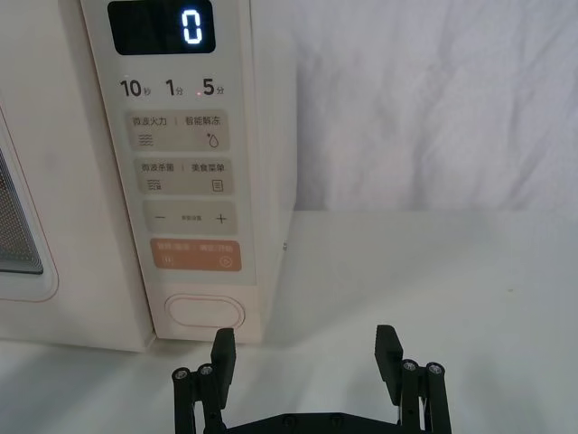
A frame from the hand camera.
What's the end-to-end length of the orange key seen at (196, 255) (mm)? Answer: 58 mm
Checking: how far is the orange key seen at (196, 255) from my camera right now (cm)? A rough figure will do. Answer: 23 cm
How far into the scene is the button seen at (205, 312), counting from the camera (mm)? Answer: 245 mm
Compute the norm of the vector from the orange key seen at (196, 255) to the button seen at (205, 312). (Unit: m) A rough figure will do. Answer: 0.05 m
